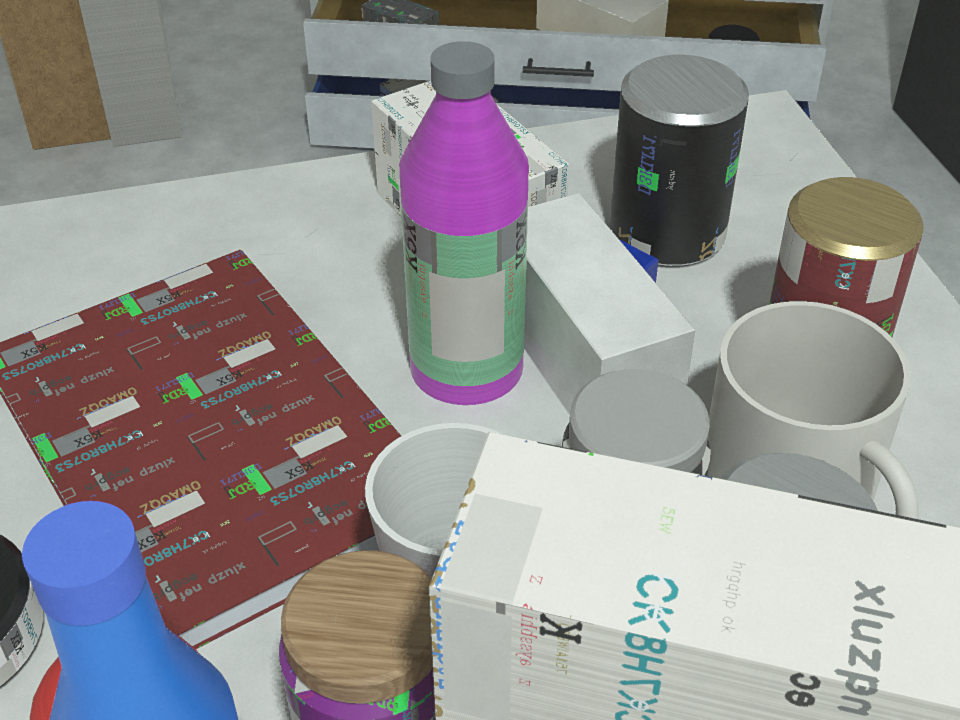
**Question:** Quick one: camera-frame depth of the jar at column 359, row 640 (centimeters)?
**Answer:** 46.4

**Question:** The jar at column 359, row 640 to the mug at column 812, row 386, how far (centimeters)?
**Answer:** 31.0

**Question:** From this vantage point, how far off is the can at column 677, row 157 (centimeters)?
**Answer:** 74.1

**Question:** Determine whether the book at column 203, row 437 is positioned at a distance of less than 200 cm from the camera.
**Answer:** yes

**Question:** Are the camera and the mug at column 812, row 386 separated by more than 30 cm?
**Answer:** yes

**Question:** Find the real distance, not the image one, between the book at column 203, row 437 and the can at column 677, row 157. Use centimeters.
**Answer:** 30.9

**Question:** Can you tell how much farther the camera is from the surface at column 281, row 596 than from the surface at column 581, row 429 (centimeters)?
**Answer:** 8.9

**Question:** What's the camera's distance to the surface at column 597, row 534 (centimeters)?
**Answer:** 36.5

